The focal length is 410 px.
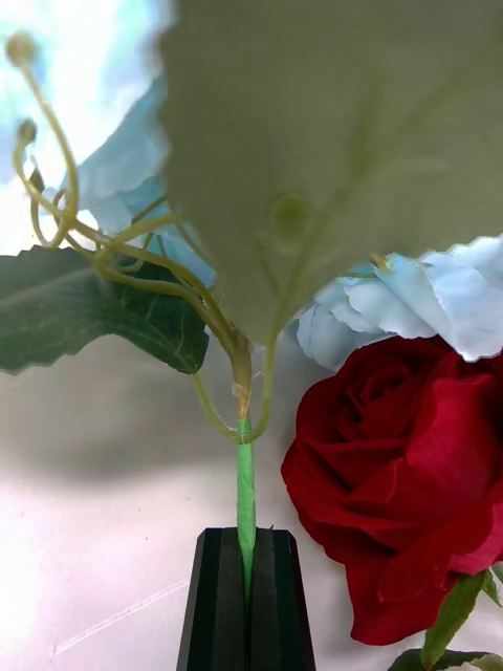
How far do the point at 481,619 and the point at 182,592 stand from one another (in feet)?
0.35

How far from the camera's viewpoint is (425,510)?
0.311 ft

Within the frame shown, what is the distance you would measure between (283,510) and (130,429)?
2.30 inches

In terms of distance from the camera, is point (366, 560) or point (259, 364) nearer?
point (366, 560)

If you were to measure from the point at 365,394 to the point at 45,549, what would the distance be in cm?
10.4

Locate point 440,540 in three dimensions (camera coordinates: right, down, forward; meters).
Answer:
(0.043, 0.046, 0.091)

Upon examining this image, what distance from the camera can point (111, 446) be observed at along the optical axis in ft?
0.44

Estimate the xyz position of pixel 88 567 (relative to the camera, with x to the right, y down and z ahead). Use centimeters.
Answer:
(-4.7, 6.9, 12.0)

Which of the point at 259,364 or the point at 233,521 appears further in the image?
the point at 259,364

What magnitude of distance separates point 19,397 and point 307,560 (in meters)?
0.11

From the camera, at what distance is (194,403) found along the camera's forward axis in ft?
0.48

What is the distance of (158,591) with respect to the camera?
122mm

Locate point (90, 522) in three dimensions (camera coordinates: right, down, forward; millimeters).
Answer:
(-48, 57, 124)

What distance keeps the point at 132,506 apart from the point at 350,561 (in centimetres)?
6.7

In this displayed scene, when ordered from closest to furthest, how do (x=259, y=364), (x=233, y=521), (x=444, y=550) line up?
(x=444, y=550) → (x=233, y=521) → (x=259, y=364)

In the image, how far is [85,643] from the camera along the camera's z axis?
0.11 m

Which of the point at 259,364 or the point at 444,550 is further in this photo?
the point at 259,364

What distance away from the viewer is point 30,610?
0.11 metres

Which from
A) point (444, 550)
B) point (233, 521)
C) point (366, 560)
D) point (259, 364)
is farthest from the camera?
point (259, 364)

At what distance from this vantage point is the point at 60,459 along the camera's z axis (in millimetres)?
128

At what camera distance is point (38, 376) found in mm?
135

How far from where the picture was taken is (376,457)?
0.10 metres

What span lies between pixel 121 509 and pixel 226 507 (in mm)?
34
